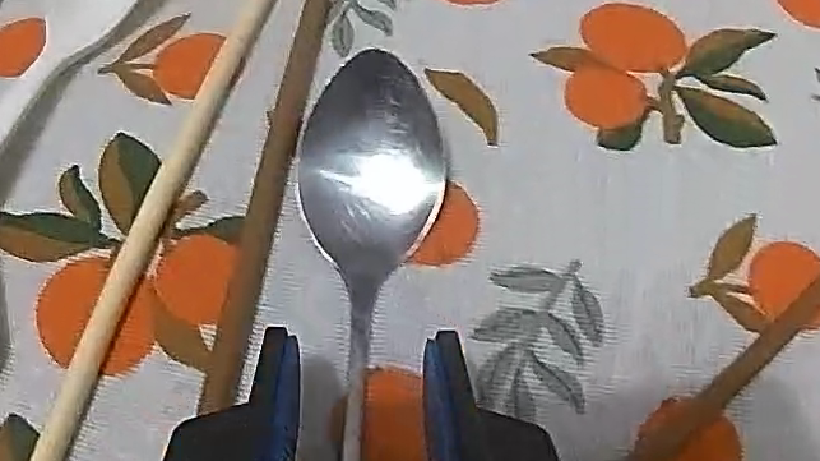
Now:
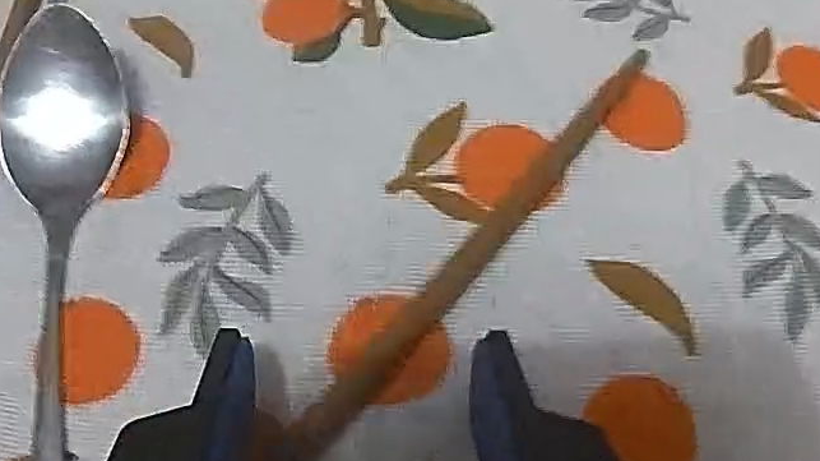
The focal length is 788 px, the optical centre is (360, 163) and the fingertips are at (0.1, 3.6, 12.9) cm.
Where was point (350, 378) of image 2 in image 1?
out of view
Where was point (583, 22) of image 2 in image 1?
out of view
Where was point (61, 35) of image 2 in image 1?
[382, 81]
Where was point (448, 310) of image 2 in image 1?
[731, 414]
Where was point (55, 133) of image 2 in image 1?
[375, 188]
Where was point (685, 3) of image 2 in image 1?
out of view
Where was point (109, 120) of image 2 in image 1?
[431, 184]
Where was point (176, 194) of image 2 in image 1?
[487, 269]
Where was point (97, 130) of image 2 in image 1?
[422, 194]
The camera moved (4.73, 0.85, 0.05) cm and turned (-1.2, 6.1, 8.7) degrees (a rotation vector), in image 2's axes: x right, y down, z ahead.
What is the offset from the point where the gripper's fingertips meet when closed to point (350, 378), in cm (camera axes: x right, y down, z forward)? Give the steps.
In image 1: out of view, so can't triangulate
Depth ≈ 13.0 cm
Right of the camera = (x − centre x) × depth / focal length = (350 − 360) × 13.0 / 788 = -0.2 cm
Down from the camera = (y − centre y) × depth / focal length = (378 − 163) × 13.0 / 788 = 3.5 cm
Offset = (right, down, depth) − fingertips = (-0.2, 3.5, 13.0) − (0.1, 3.6, 12.9) = (-0.3, -0.1, 0.1) cm
Between the fingers? yes
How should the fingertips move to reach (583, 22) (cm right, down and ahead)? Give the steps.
In image 1: out of view, so can't triangulate
Depth ≈ 17.5 cm
Right of the camera ≈ 5.2 cm
Down from the camera ≈ -3.3 cm
Offset = (right, down, depth) − fingertips = (5.2, -3.3, 17.5) − (0.1, 3.6, 12.9) = (5.1, -6.9, 4.6) cm
Between the fingers? no
